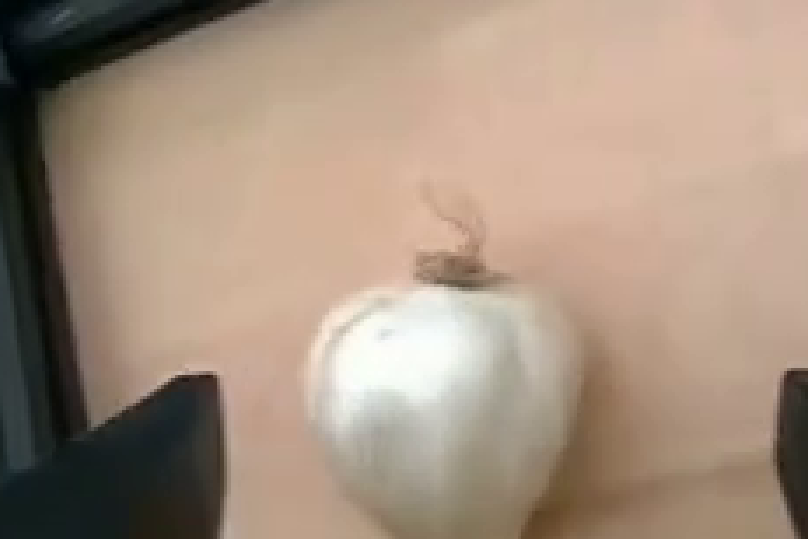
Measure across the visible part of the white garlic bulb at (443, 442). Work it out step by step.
Physical size ≈ 4.4 cm
Edge pixels: (355, 501), (583, 350)
Size in pixels = sqrt((583 - 355)^2 + (501 - 350)^2) = 273 px
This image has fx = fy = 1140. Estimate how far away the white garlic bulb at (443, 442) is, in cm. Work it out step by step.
Depth = focal length * physical size / size in pixels = 1140 * 4.4 / 273 = 18.4 cm
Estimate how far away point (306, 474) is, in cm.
21.7
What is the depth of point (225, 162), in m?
0.234
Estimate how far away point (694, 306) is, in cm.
19.8
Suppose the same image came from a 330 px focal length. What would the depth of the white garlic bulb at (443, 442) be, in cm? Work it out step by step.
Depth = focal length * physical size / size in pixels = 330 * 4.4 / 273 = 5.3 cm
